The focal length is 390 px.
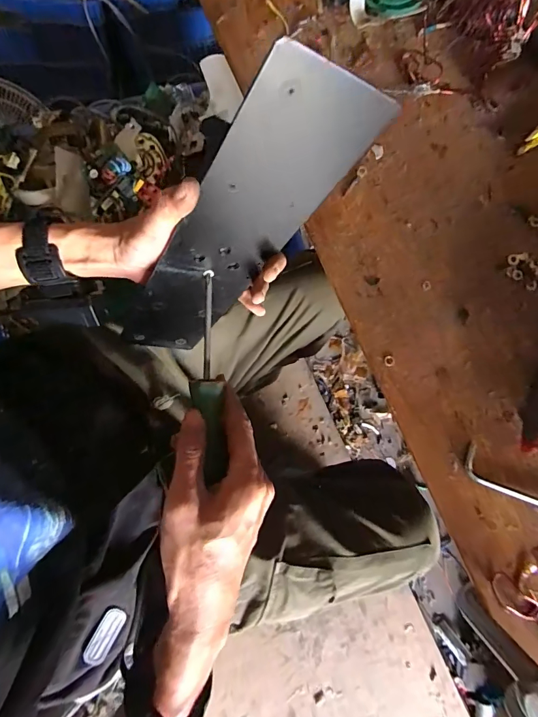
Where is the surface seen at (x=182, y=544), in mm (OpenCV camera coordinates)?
(-56, 117, 260)

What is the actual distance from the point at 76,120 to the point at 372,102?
0.73 m

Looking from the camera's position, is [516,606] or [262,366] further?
[262,366]

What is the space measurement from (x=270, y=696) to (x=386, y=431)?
65.7 cm

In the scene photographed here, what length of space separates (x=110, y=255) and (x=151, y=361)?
7.94 inches

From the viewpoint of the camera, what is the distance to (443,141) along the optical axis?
0.36 m

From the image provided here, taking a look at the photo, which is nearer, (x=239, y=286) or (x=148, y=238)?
(x=148, y=238)

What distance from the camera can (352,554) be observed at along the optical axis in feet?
1.57

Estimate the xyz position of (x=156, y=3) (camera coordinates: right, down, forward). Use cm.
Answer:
(-26.6, -83.7, 84.4)

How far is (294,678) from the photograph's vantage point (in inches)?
37.75

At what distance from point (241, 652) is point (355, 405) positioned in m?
0.64

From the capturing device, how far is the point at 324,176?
23.9 cm

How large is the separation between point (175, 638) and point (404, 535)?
0.32 metres

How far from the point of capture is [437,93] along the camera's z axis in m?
0.35

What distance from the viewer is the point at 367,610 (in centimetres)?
99.7

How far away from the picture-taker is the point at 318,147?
0.720 ft

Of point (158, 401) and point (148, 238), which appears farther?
point (158, 401)

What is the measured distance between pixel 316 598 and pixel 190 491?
0.29 m

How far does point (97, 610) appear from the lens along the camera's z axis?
40.0cm

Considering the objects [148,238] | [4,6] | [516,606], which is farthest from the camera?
[4,6]

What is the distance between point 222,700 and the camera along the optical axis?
3.185 feet

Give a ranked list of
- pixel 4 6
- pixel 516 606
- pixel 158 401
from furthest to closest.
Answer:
pixel 4 6 > pixel 158 401 > pixel 516 606

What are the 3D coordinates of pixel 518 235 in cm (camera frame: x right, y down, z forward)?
(21.5, -10.8, 33.4)
